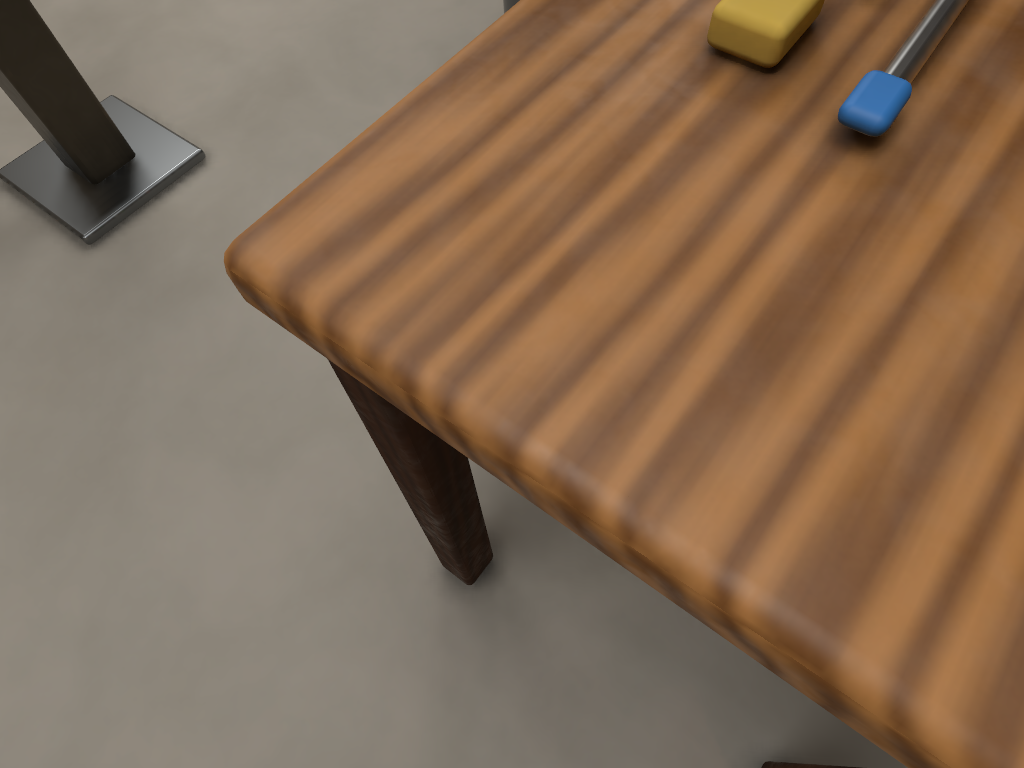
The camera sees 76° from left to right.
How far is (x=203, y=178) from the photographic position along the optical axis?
1.632m

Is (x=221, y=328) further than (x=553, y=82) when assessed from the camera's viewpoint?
Yes

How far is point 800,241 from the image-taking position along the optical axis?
393 mm

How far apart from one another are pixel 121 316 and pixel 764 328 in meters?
1.466

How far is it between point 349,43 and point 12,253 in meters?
1.026

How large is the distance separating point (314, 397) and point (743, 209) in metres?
1.068

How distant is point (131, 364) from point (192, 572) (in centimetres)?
49.1

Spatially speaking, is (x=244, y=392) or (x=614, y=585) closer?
(x=614, y=585)

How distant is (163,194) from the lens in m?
1.611

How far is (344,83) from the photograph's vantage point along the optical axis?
1.787 meters

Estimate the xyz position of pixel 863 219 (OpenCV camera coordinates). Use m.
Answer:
(0.214, -0.100, 0.400)

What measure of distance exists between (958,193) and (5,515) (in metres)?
1.513

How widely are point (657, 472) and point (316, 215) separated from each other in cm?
26.6

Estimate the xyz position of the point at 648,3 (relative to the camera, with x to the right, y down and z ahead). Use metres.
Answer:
(0.107, -0.298, 0.514)

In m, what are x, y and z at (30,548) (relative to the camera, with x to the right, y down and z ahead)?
(-0.873, 0.298, 1.191)

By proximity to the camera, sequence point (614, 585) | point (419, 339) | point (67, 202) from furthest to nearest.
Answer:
point (67, 202) > point (614, 585) > point (419, 339)

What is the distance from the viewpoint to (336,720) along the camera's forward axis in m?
1.035

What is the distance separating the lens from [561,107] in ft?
1.508

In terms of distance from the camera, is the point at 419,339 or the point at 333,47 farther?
the point at 333,47

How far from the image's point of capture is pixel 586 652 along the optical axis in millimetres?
1068

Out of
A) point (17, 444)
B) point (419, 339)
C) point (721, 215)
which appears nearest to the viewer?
point (419, 339)

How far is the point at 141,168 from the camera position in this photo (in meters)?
1.615

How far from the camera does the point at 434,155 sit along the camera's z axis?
44.2cm
